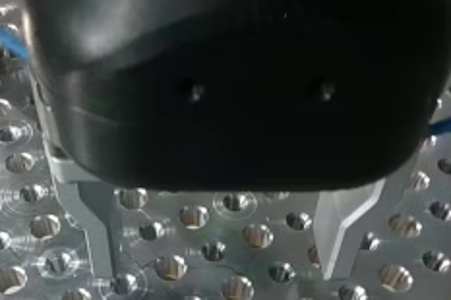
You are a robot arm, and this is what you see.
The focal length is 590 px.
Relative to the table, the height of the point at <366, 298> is 0.0 inches.
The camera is 5.5 inches above the table.
